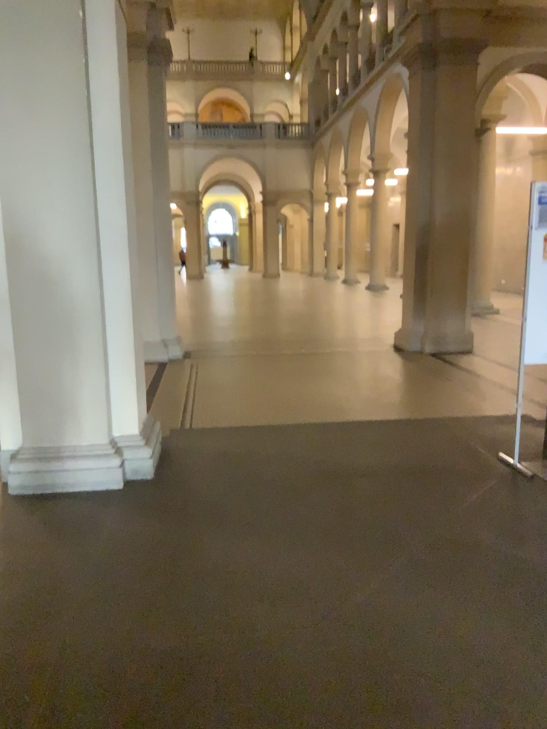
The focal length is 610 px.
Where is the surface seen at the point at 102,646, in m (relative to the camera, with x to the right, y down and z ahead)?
(-0.67, 1.14, 2.38)

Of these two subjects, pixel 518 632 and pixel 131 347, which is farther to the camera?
pixel 131 347

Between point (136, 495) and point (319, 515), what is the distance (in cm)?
117

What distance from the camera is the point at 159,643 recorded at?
2.40m

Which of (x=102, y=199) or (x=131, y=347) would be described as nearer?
(x=102, y=199)

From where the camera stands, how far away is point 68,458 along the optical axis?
403 cm

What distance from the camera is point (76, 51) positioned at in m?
3.68

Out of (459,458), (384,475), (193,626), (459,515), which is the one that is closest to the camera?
(193,626)

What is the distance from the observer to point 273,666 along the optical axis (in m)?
2.26

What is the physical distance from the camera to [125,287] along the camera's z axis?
4121 mm

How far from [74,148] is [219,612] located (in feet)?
9.23

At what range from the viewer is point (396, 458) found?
4.45 metres

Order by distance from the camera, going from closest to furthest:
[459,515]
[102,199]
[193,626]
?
1. [193,626]
2. [459,515]
3. [102,199]

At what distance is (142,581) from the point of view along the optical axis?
2854 mm

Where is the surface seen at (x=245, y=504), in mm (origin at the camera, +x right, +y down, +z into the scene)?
(-167, 902, 3705)

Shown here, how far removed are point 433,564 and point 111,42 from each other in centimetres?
362

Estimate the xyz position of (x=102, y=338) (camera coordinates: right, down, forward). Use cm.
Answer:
(-113, -12, 402)

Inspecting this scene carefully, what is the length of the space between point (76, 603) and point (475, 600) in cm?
175

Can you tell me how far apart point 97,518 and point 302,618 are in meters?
1.51

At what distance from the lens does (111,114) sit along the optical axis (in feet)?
12.7

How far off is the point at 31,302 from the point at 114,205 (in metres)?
0.81

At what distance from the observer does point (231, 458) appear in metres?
4.50

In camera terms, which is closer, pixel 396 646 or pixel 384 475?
pixel 396 646
